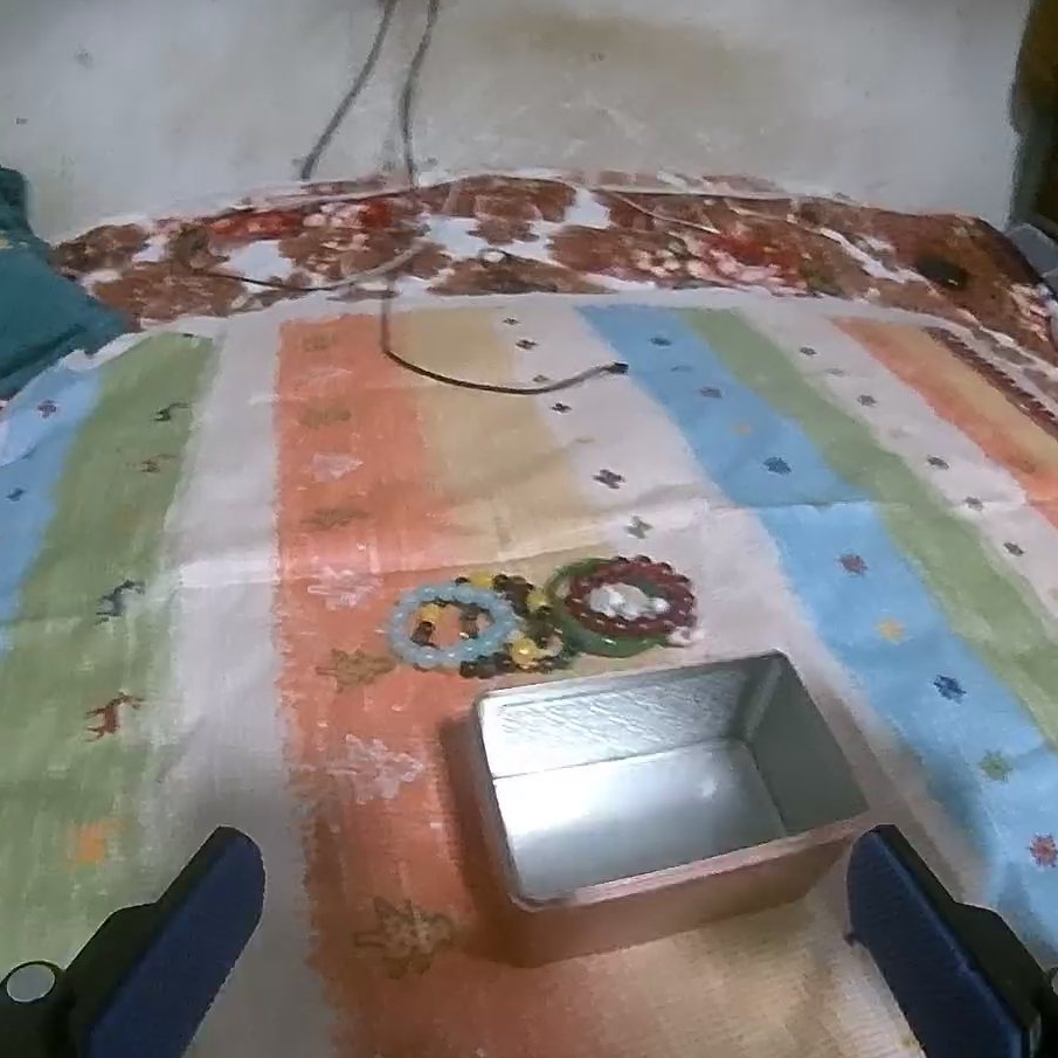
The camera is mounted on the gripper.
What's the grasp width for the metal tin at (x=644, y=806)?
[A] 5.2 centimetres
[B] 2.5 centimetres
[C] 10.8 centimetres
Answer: C
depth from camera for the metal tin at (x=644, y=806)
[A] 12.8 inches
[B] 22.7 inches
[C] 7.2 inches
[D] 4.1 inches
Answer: A
